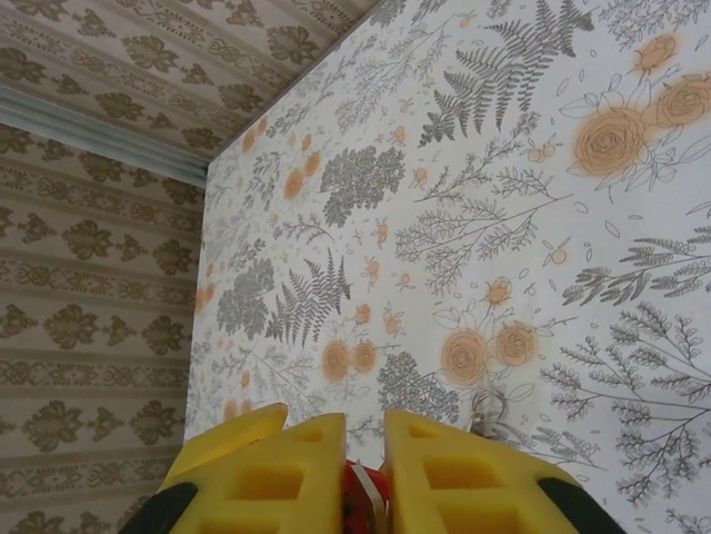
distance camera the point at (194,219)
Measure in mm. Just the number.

834

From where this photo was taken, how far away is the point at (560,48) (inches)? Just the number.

12.1

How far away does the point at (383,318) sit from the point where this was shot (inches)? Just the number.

15.2

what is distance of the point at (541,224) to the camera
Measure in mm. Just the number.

294

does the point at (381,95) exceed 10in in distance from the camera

Yes

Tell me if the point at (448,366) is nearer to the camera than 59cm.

Yes

